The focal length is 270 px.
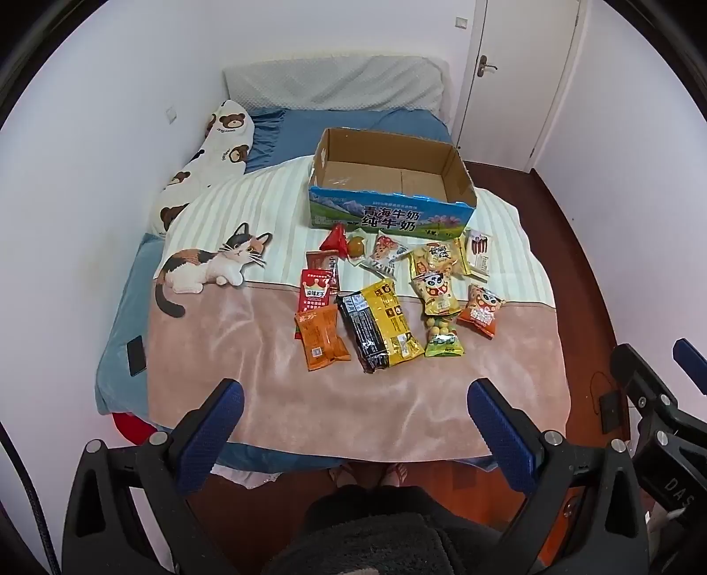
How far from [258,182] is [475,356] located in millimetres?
637

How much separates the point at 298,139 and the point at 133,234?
1002 millimetres

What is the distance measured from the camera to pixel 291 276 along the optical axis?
0.51 m

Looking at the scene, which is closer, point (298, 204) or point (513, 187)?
point (298, 204)

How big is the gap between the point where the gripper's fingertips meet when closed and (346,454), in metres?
0.35

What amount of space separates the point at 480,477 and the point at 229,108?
2484mm

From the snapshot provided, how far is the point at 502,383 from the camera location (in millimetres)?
485

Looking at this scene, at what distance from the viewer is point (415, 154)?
0.61 m

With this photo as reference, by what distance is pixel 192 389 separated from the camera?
15.90 inches

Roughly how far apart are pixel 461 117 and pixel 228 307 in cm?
208.5

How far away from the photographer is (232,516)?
0.86 m

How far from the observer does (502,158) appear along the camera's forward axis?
1.89 metres

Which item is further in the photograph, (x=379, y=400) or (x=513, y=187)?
(x=513, y=187)

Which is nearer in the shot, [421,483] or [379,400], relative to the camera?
[379,400]

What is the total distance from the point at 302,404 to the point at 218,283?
0.28m

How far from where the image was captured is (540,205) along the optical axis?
69.78 inches

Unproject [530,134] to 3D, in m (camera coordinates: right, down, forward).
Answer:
(1.494, -1.383, 1.614)

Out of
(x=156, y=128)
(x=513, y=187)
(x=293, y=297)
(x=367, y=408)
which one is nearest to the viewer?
(x=367, y=408)

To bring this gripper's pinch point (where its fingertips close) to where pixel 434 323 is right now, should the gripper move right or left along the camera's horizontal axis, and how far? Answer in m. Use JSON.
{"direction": "right", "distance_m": 0.162}

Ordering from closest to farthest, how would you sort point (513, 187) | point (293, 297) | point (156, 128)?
point (293, 297), point (156, 128), point (513, 187)

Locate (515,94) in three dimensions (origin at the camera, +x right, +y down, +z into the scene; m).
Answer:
(1.218, -1.538, 1.330)

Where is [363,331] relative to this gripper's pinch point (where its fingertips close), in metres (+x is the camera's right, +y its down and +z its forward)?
(0.019, 0.023, 0.354)

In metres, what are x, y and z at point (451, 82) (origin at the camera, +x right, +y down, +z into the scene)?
(0.677, -1.488, 1.342)

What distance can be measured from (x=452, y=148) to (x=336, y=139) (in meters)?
0.29

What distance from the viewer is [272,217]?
0.55m

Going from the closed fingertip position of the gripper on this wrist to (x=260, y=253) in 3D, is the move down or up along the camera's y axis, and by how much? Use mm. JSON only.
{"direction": "up", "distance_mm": 127}

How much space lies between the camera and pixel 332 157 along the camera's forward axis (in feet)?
2.09
